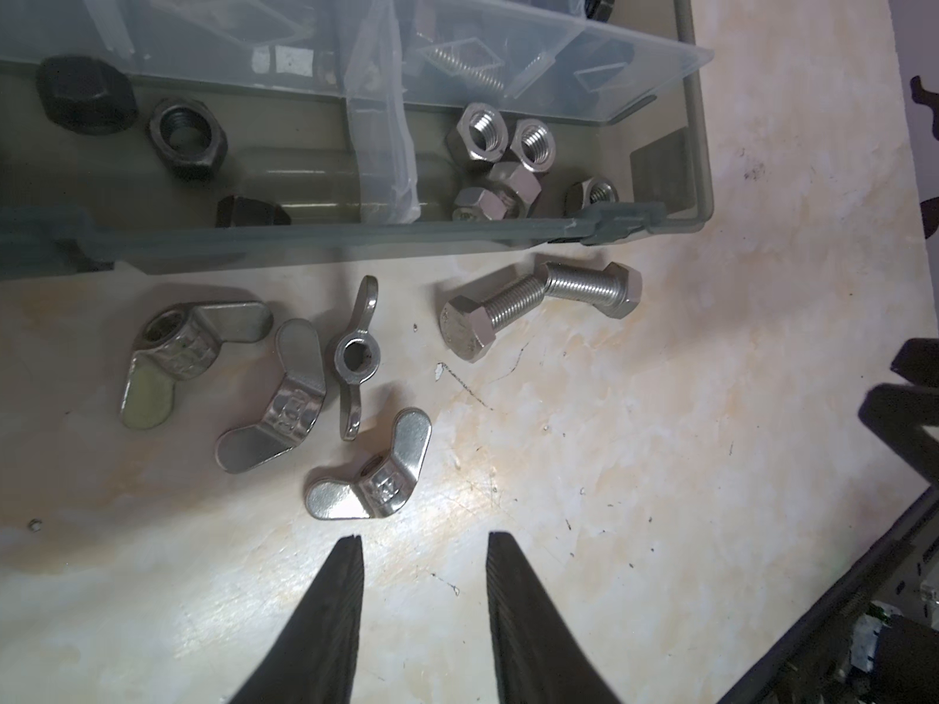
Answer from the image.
How far do the arm's fingertips sit from the large silver threaded bolt at (472, 321) (millimeters)? Just the number. Answer: 86
